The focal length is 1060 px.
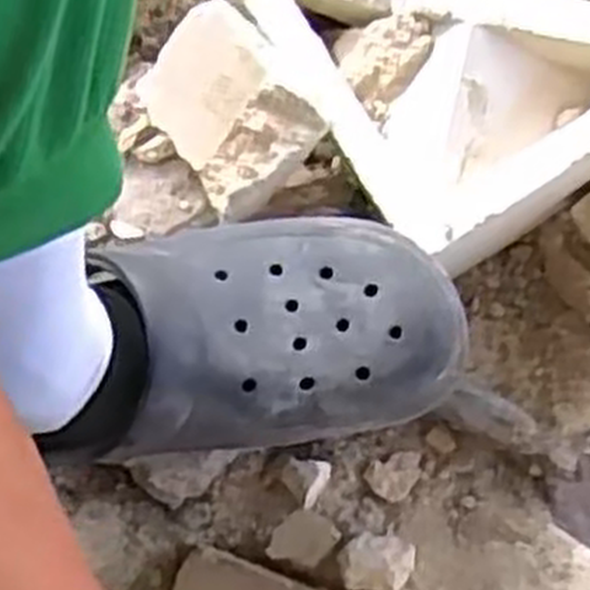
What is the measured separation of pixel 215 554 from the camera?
23.72 inches

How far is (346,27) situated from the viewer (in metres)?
0.617

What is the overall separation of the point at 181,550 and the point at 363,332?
7.30 inches

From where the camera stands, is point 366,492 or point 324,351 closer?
point 324,351

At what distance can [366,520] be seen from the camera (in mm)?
594

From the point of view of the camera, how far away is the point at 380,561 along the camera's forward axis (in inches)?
22.30

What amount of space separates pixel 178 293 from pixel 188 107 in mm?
139

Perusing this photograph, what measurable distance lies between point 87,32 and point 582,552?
404 millimetres

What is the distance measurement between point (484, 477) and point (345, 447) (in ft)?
0.266

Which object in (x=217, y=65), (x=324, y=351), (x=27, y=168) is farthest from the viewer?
(x=217, y=65)

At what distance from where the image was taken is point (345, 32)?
61.6cm

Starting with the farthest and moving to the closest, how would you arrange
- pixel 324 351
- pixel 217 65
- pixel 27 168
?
pixel 217 65, pixel 324 351, pixel 27 168

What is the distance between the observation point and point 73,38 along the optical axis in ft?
1.053

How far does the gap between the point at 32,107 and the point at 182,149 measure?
28.0 centimetres

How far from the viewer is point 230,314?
509 mm

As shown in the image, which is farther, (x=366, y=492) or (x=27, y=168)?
(x=366, y=492)

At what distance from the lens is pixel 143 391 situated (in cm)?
48.0

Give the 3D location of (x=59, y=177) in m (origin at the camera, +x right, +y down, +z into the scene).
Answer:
(-0.076, -0.038, 0.362)

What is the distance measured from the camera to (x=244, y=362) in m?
0.500

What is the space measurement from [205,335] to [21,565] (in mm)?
174

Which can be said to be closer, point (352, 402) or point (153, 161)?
point (352, 402)

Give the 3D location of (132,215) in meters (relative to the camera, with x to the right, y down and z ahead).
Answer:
(-0.090, -0.045, 0.615)

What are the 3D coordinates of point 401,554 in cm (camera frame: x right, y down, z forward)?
(5.8, 14.1, 57.1)
